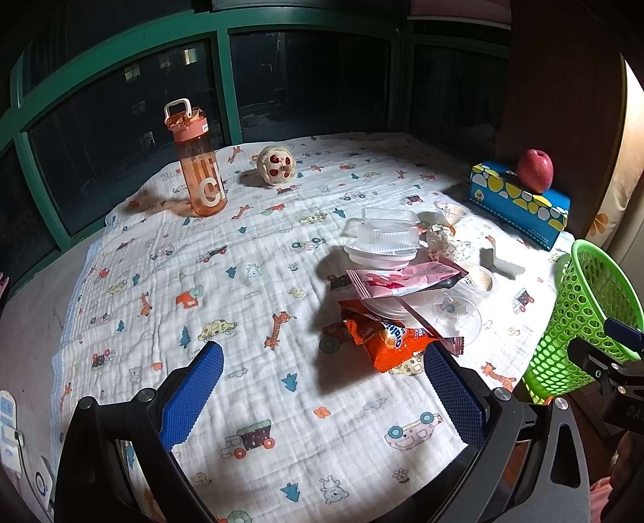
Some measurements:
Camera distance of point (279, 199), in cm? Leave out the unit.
47.3
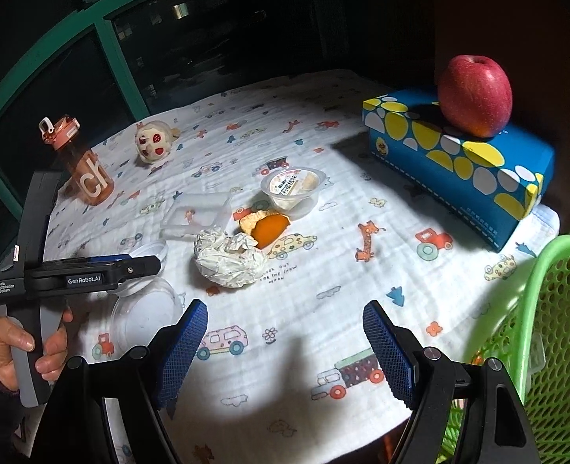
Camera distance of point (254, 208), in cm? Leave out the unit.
29.5
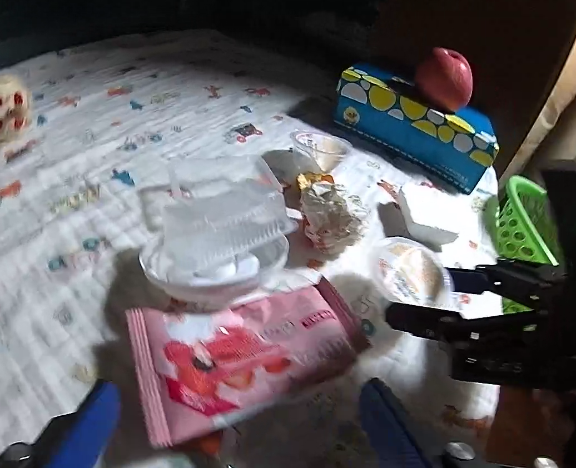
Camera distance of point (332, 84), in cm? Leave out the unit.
61.1
